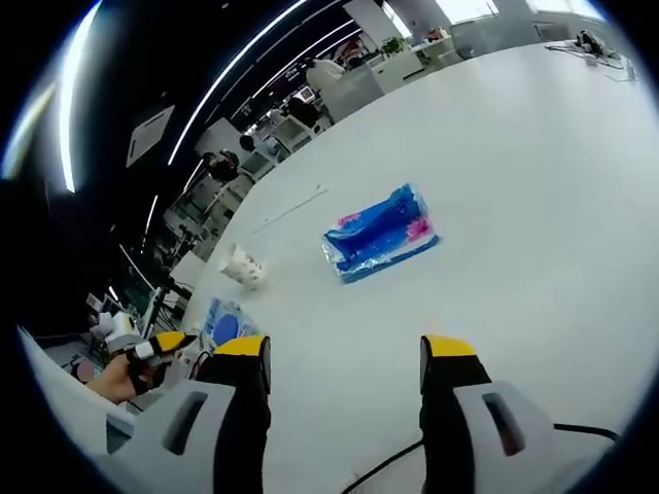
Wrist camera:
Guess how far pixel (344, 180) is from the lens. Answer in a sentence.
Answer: Pixel (344, 180) has a depth from the camera of 17.9 inches.
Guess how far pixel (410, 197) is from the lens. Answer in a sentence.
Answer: Pixel (410, 197) has a depth from the camera of 9.2 inches.
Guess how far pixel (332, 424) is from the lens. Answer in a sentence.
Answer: Pixel (332, 424) has a depth from the camera of 6.0 inches.
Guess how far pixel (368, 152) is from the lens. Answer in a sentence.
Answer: Pixel (368, 152) has a depth from the camera of 18.7 inches.
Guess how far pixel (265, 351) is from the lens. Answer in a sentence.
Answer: Pixel (265, 351) has a depth from the camera of 3.5 inches.
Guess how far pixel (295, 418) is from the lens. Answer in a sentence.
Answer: Pixel (295, 418) has a depth from the camera of 6.9 inches.
